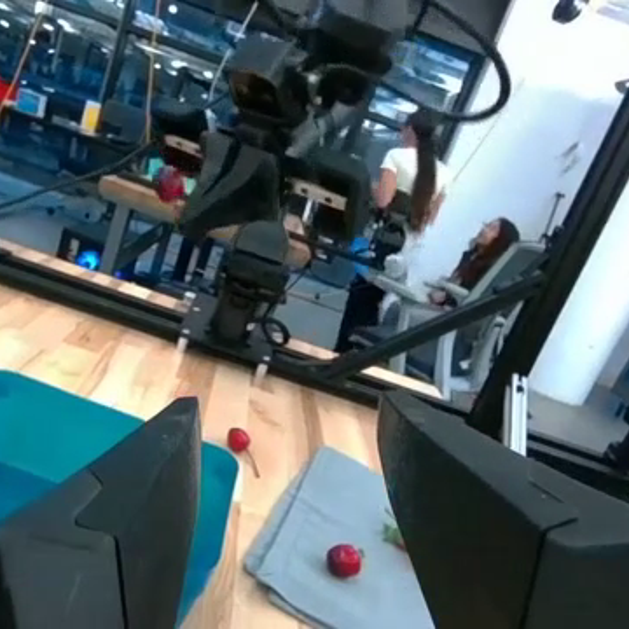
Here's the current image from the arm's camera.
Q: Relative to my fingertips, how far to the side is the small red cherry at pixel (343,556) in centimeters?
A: Right 6.7 cm
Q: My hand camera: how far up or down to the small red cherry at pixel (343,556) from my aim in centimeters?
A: Down 24.2 cm
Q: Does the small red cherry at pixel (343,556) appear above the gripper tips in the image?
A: No
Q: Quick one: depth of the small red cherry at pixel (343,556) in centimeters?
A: Around 40.5 cm
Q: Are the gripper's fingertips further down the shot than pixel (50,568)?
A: No
